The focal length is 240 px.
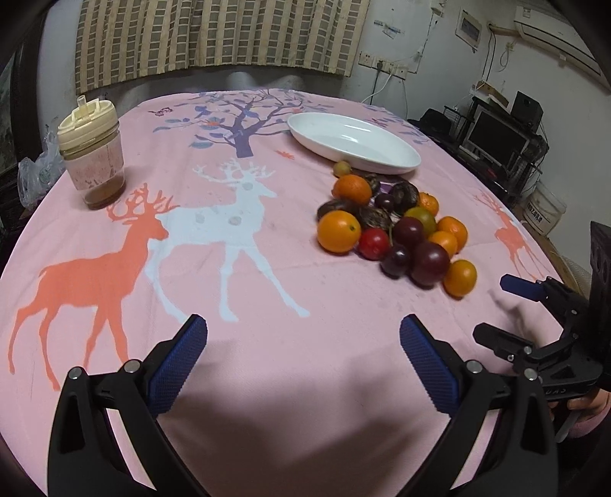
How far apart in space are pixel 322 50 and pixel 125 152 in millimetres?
973

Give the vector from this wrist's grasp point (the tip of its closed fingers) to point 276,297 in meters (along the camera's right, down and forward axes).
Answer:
(-0.019, -0.001, 0.042)

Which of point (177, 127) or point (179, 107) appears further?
point (179, 107)

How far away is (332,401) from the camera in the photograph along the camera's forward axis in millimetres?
124

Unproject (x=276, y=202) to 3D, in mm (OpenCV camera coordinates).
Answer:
(-28, -54, 254)

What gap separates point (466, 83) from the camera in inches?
41.16

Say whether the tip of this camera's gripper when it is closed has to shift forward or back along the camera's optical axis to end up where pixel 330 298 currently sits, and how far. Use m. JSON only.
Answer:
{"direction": "forward", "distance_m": 0.049}

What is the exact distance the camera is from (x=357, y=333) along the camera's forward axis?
0.531ft

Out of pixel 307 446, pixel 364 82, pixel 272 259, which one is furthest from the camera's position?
pixel 364 82

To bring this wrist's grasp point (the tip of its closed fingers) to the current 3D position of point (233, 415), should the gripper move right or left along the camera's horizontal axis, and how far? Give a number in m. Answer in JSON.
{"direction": "left", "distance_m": 0.040}

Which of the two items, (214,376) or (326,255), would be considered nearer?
(214,376)

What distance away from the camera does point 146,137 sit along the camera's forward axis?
329 millimetres

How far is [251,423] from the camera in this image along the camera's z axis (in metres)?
0.108

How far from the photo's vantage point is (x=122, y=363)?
0.363 ft

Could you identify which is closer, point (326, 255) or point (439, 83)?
point (326, 255)

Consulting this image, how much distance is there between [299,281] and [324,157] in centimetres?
24.3

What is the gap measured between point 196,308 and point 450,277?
0.224m

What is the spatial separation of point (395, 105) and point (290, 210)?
1410 millimetres

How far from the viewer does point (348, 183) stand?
0.242 metres

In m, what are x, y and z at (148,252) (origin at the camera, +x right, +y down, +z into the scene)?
(-0.135, 0.001, 0.176)

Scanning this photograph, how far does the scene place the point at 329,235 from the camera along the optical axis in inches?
7.77

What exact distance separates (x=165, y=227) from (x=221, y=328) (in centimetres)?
11.9

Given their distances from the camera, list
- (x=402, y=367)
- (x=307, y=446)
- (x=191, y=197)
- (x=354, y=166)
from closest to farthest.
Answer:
1. (x=307, y=446)
2. (x=402, y=367)
3. (x=191, y=197)
4. (x=354, y=166)

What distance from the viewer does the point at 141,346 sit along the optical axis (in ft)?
0.406

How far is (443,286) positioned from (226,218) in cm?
22.9

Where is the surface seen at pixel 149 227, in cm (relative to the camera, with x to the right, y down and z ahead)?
(-14.9, -2.4, 19.5)

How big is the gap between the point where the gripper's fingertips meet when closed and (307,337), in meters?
0.034
